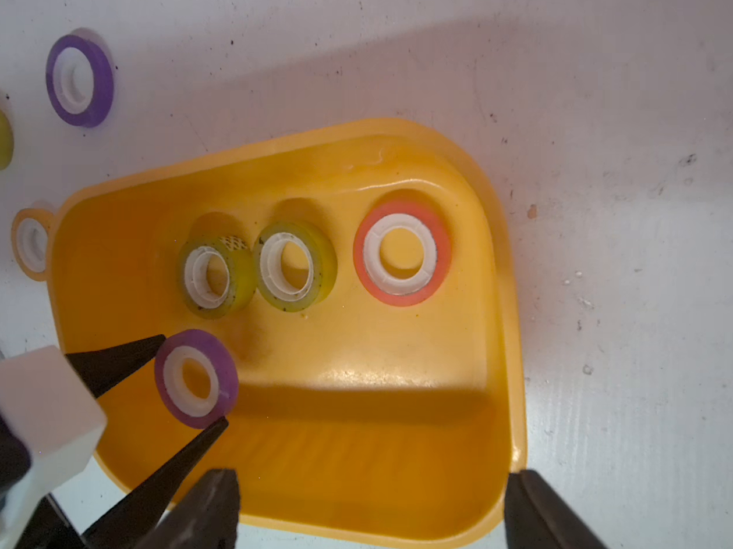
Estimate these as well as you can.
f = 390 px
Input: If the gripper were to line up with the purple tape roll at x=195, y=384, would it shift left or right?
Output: Left
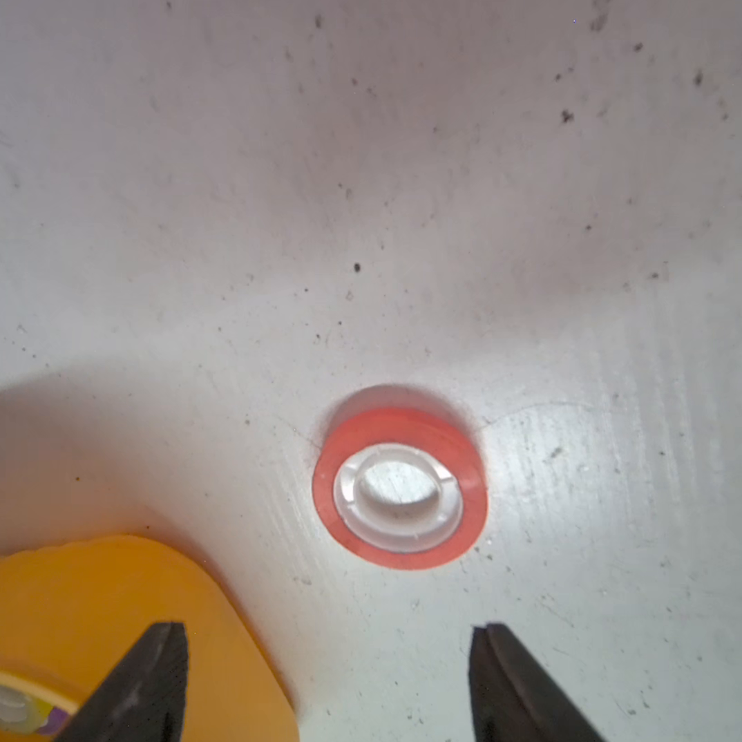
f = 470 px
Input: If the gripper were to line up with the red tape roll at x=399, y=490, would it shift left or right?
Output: Right
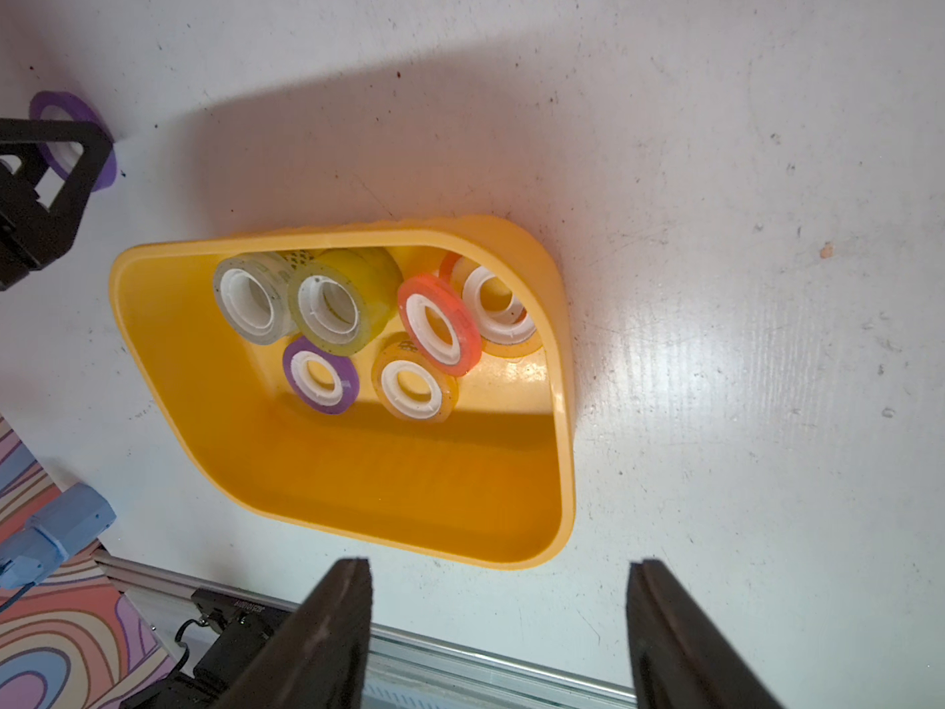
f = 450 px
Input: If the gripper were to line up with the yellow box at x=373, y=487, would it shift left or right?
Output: Left
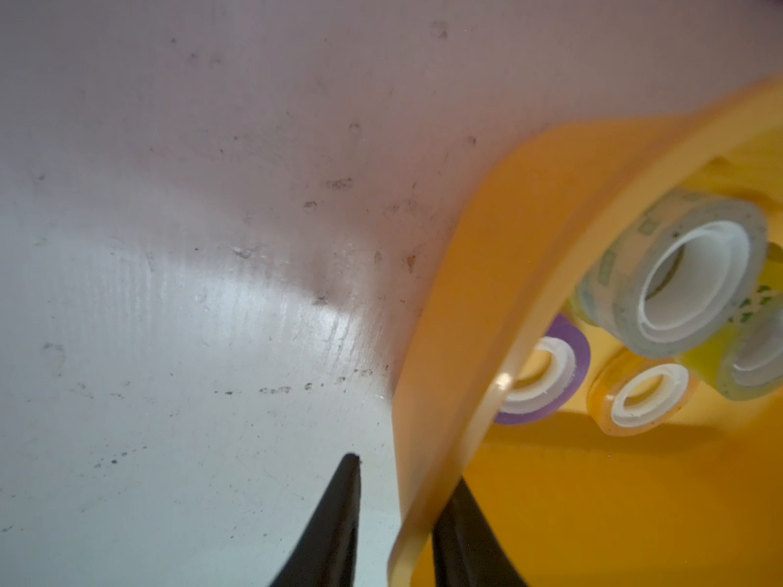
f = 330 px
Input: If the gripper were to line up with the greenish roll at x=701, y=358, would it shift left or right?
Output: Right
